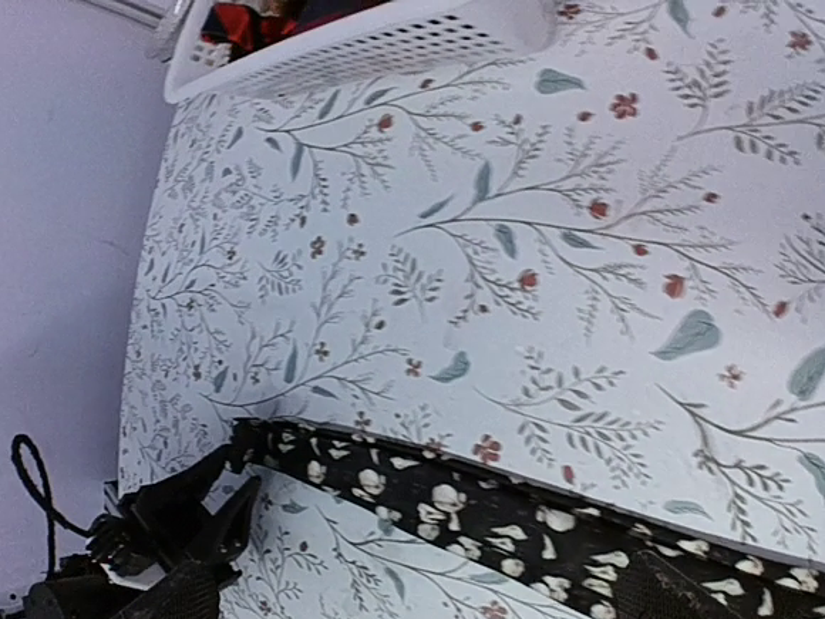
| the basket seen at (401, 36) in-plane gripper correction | 0 inches left, 5 inches up |
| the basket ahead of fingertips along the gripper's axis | 8 inches |
